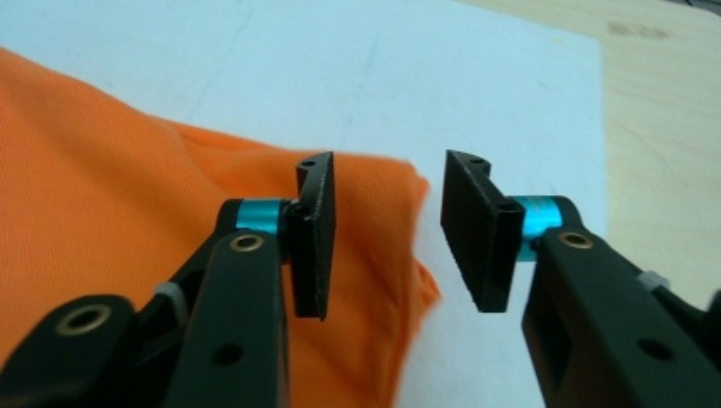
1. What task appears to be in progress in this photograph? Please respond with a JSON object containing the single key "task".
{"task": "grasping or manipulating a piece of fabric with a gripper"}
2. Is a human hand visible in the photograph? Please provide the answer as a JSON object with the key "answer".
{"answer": "no"}
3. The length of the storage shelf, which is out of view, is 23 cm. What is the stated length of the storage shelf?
23 cm
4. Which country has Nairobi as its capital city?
Nairobi is the capital city of Kenya.
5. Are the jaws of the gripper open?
Yes, they are open.
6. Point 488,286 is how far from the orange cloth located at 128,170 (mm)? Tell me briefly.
~131 mm
